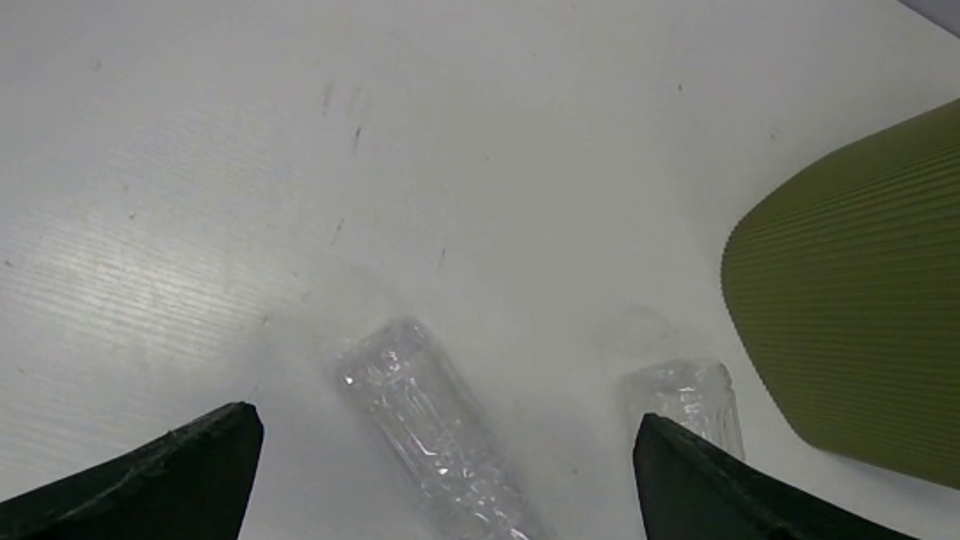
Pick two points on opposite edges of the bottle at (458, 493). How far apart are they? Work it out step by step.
Actual span ≈ 6.0 cm
Opposite edges: (425, 516), (507, 462)
Apparent span = √((507 − 425)² + (516 − 462)²) = 98 px
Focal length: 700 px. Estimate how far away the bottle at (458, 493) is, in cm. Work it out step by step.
Depth = focal length × actual span / apparent span = 700 × 6.0 / 98 = 42.9 cm
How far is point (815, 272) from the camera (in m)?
0.394
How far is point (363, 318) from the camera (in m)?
0.411
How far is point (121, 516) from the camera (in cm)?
9.4
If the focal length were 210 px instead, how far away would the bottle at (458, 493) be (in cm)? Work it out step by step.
Depth = focal length × actual span / apparent span = 210 × 6.0 / 98 = 12.9 cm
